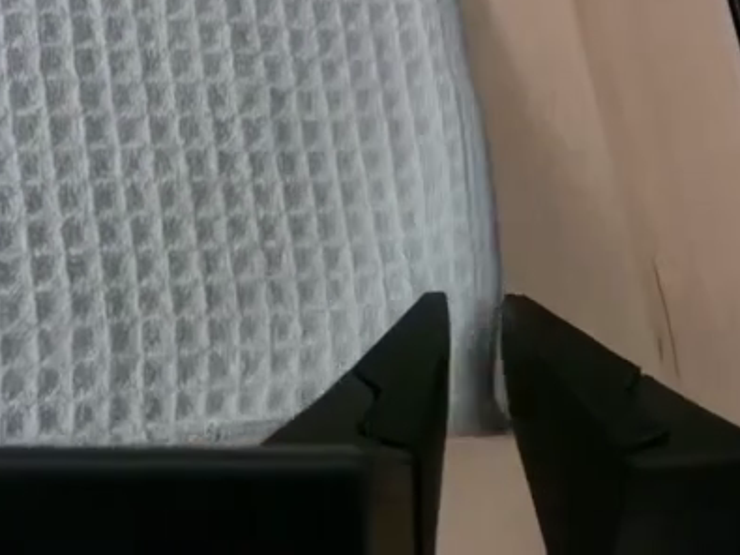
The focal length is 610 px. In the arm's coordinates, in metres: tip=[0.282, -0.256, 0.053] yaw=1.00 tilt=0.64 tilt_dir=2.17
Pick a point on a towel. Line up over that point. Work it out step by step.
Towel: at (152, 143)
Where the gripper would land: (425, 337)
Gap right in the image ≈ -0.061 m
Gap up in the image ≈ 0.040 m
Image right, in the arm's axes = (cos(yaw), sin(yaw)) = (cos(1.00), sin(1.00)) = (0.540, 0.841)
Image up, in the arm's axes = (-sin(yaw), cos(yaw)) = (-0.841, 0.540)
Move = gap right × image right + gap up × image up = -0.061 × (0.540, 0.841) + 0.040 × (-0.841, 0.540) = (-0.067, -0.030) m
Goal = tip + move = (0.282, -0.256) + (-0.067, -0.030) = (0.215, -0.286) m
Length of the move = √((-0.067)² + (-0.030)²) = 0.073 m
Already lined up (within 0.02 m)? 0.073 ≥ 0.02, so no
